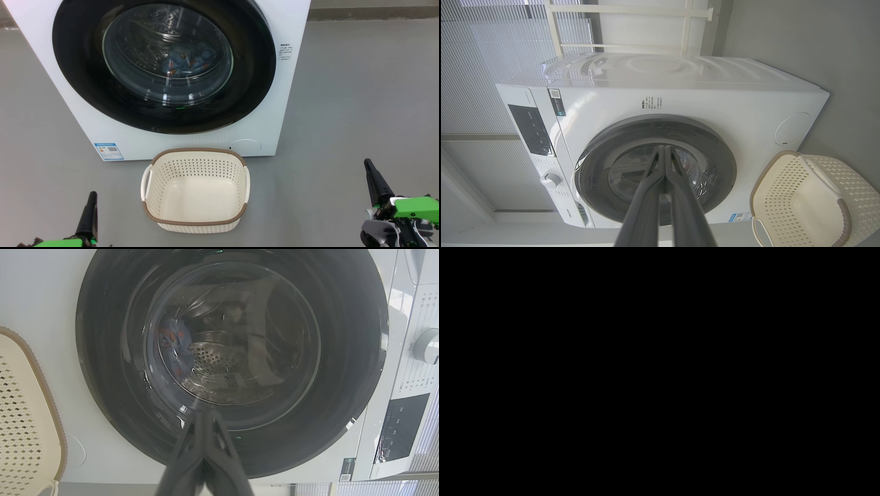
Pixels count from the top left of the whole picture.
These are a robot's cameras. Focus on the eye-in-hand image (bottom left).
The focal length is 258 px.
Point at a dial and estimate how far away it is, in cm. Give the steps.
Location: (432, 345)
Edges: (426, 362), (438, 329)
Span in pixels = √((438 - 426)² + (362 - 329)²) = 35 px
Real span ≈ 5.4 cm
Depth = focal length · real span / span in pixels = 258 · 5.4 / 35 = 39.8 cm
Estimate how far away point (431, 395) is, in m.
0.459
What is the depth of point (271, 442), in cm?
48.0
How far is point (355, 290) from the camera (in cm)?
34.5
